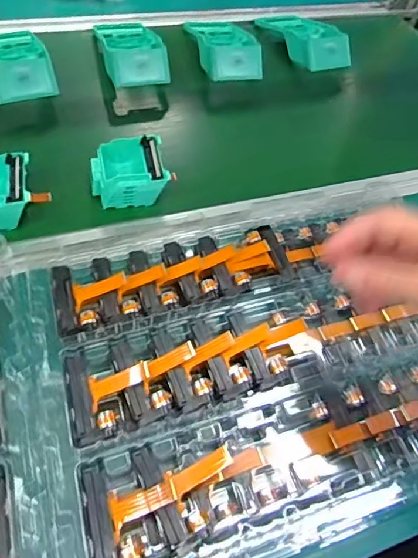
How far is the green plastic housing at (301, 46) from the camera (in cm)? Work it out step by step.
Edge pixels: (254, 24), (350, 46)
Actual span ≈ 16.3 cm
Apparent span = √((350 − 254)² + (46 − 24)²) = 98 px
Focal length ≈ 470 px
Depth = focal length × actual span ÷ apparent span = 470 × 16.3 ÷ 98 = 78.2 cm
